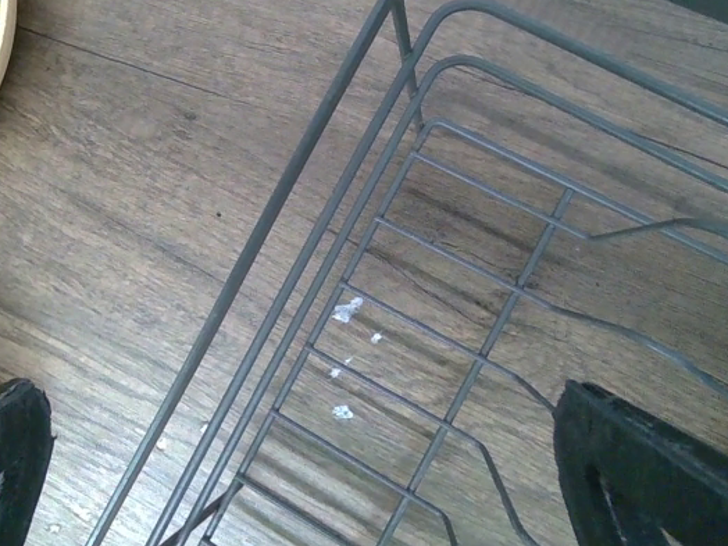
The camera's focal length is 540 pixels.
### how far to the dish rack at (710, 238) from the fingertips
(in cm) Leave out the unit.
20.8

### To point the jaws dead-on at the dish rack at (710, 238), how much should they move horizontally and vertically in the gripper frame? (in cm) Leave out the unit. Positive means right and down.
16.5, 2.8

